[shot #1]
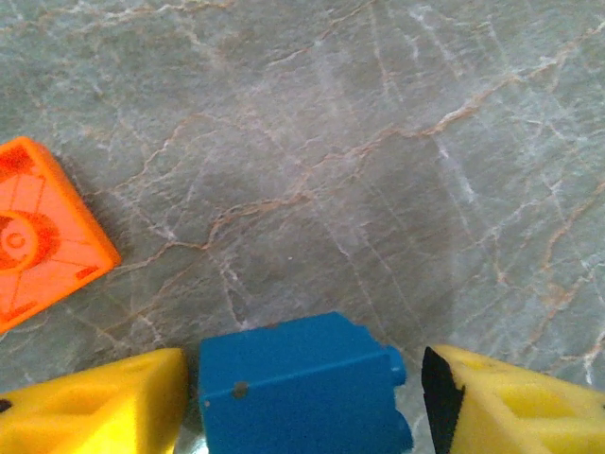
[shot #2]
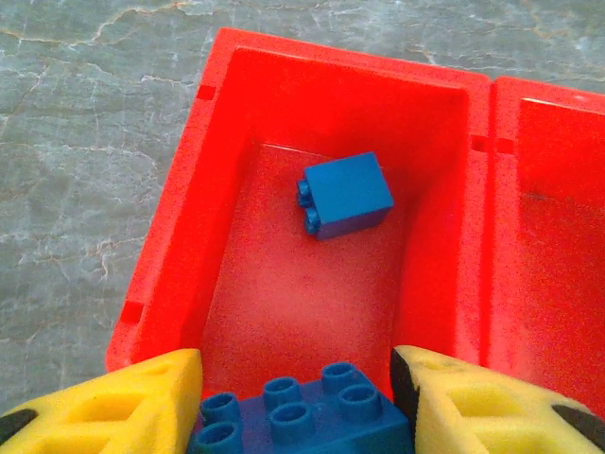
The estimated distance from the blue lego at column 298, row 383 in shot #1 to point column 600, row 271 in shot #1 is 12 cm.
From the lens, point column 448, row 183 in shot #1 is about 11 cm away.
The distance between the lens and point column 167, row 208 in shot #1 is 9 cm.
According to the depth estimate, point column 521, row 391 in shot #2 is 7 cm from the camera.
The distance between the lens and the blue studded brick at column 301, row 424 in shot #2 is 7 cm.
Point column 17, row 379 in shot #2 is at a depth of 19 cm.
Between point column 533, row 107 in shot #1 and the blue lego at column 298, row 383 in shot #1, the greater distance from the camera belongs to point column 533, row 107 in shot #1.
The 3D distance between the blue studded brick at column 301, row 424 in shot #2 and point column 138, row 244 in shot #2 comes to 17 cm.
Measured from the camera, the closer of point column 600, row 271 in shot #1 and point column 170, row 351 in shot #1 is point column 170, row 351 in shot #1.
